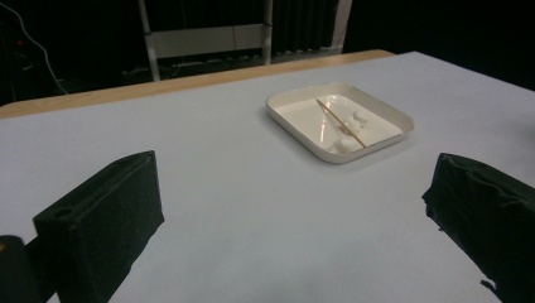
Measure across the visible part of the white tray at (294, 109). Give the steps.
Real size ≈ 15.7 cm
Edges: (277, 93), (384, 146)
Size in the image = sqrt((384 - 277)^2 + (146 - 93)^2) = 119 px
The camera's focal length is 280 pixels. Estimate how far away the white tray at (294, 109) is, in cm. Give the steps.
Depth = focal length * real size / size in the image = 280 * 15.7 / 119 = 36.9 cm
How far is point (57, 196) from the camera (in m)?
0.239
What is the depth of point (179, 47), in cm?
165.5
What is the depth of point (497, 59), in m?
0.859
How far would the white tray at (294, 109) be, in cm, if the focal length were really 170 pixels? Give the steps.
Depth = focal length * real size / size in the image = 170 * 15.7 / 119 = 22.4 cm
